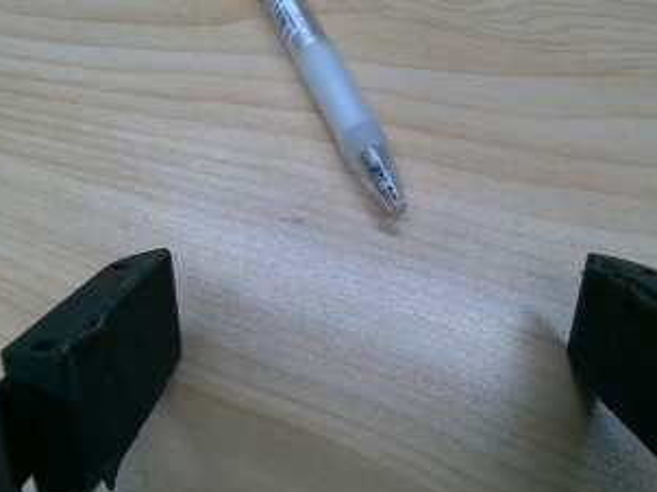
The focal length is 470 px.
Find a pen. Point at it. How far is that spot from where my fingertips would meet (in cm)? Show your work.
Where the fingertips would meet: pixel (371, 288), depth ≈ 11.2 cm
Pen: pixel (360, 136), depth ≈ 11.5 cm
Forward = object depth − fingertip depth = 11.5 − 11.2 = 0.3 cm
Right of the fingertips ≈ -0.3 cm
Down from the fingertips ≈ -3.7 cm
Total distance = √(forward² + right² + down²) = √(0.3² + (-0.3)² + (-3.7)²) = 3.7 cm
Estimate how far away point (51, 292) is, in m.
0.11
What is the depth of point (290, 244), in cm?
11.2
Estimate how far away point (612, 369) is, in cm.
7.8
